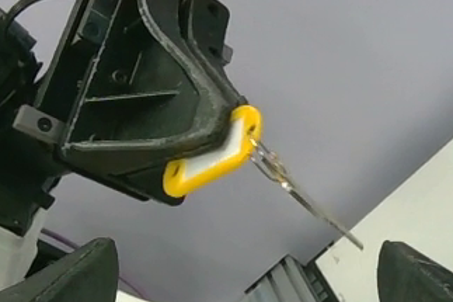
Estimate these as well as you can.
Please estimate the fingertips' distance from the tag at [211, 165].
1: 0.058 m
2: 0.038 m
2: 0.038 m
